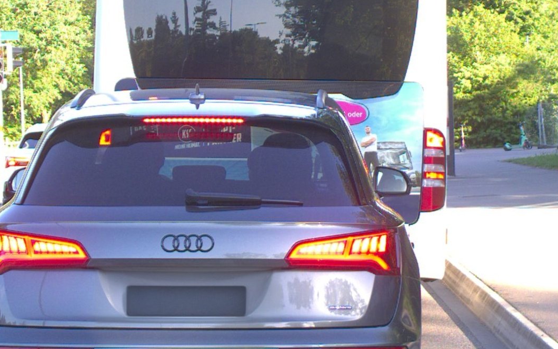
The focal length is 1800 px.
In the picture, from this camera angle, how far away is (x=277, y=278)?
22.4 feet

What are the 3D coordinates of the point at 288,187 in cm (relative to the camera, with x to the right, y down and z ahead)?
(4, 5, 695)

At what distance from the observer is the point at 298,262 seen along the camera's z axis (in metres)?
6.82

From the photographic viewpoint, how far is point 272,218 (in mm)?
6892

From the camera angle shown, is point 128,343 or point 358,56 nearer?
point 128,343

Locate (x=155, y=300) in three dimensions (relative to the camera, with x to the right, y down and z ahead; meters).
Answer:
(-0.47, 0.47, 6.84)

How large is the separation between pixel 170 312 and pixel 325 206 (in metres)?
0.71

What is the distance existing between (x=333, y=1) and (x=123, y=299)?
625cm

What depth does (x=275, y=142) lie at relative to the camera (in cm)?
710

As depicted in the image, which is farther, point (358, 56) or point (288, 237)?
point (358, 56)

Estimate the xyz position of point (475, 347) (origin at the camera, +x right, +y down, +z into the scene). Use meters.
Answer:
(1.31, 1.15, 12.08)

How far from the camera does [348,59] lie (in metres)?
12.6

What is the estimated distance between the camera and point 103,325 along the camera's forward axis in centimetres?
682

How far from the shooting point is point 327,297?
6.90 m

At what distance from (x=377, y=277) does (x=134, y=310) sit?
3.13 ft

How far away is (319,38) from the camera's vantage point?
12.6 meters

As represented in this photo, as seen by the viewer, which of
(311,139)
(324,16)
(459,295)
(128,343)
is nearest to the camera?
(128,343)

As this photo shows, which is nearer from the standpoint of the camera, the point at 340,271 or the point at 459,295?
the point at 340,271

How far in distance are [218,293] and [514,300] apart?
708cm

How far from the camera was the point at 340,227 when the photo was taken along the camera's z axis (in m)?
6.90

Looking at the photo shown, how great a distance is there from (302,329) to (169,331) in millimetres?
507

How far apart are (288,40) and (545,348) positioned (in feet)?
9.50

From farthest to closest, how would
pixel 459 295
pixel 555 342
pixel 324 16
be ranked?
pixel 459 295
pixel 324 16
pixel 555 342
